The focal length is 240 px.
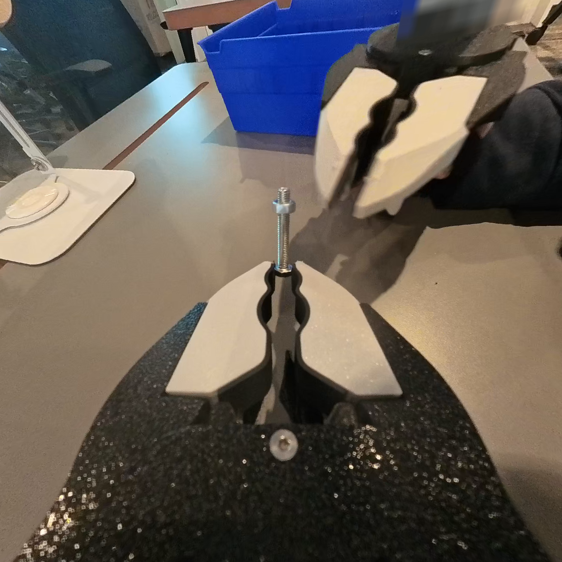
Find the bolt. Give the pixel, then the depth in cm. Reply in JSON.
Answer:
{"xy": [282, 240], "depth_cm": 11.7}

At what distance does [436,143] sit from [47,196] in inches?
16.78

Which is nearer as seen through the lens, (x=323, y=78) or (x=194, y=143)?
(x=323, y=78)

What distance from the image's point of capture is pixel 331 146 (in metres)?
0.106

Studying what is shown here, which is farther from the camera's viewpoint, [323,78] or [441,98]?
[323,78]

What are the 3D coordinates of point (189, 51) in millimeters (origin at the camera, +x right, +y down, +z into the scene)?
(-373, -932, 959)

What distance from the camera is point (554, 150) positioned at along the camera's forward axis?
170mm

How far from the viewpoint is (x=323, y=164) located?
10.8 cm

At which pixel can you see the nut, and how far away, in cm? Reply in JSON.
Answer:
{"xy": [282, 208], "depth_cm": 10.8}

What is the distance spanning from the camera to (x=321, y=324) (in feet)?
0.280

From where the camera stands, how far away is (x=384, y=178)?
3.73 inches

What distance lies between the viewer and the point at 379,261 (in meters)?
0.195

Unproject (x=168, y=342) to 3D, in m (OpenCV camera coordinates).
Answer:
(-0.037, 0.020, 0.078)

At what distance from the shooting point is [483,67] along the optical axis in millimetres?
116

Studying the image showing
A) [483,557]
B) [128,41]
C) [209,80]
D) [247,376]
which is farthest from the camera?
[128,41]

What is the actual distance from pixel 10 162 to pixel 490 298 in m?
3.254

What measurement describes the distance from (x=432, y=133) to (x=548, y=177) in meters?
0.163

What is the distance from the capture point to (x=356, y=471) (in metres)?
0.046

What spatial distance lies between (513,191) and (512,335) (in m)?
0.123
